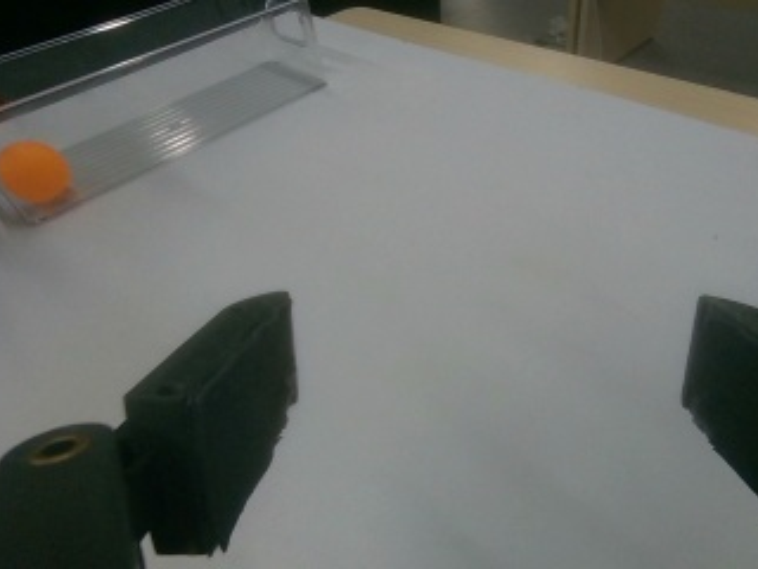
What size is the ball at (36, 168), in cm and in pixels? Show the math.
Real size: about 3.8 cm
Opposite edges: (11, 194), (55, 150)
Apparent size = sqrt((55 - 11)^2 + (194 - 150)^2) = 62 px
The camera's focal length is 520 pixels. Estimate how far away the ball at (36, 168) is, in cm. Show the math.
Distance = focal length * real size / apparent size = 520 * 3.8 / 62 = 31.9 cm
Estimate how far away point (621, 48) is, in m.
1.893
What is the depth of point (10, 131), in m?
0.306
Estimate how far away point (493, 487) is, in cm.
19.2
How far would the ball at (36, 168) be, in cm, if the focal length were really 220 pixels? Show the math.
Distance = focal length * real size / apparent size = 220 * 3.8 / 62 = 13.5 cm
